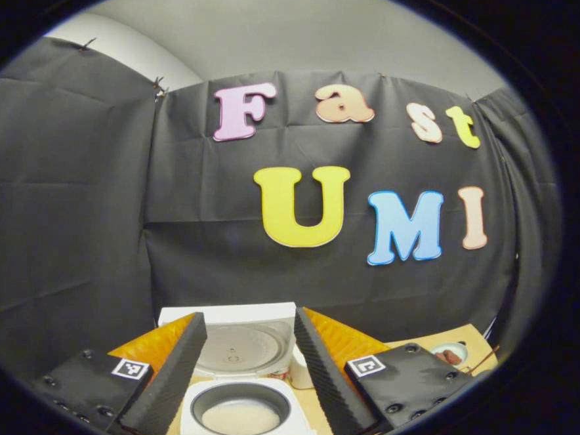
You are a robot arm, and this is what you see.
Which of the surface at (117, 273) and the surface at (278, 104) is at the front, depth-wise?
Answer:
The surface at (117, 273)
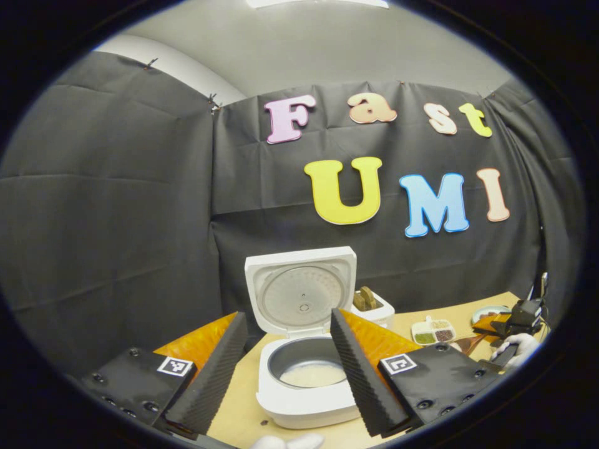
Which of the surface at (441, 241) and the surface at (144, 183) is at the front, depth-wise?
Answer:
The surface at (144, 183)
